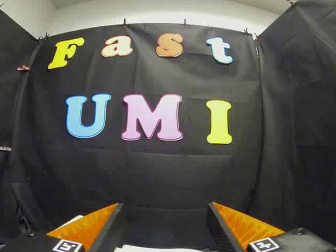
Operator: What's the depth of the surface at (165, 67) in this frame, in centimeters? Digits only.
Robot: 111.5
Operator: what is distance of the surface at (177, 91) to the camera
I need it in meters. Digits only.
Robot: 1.061
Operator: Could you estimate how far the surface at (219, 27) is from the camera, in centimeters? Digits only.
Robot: 130.5
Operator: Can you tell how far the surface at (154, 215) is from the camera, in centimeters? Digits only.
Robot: 88.6
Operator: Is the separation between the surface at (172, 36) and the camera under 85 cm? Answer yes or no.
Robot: No.
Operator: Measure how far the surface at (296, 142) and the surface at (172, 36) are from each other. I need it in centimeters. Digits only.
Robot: 124.1
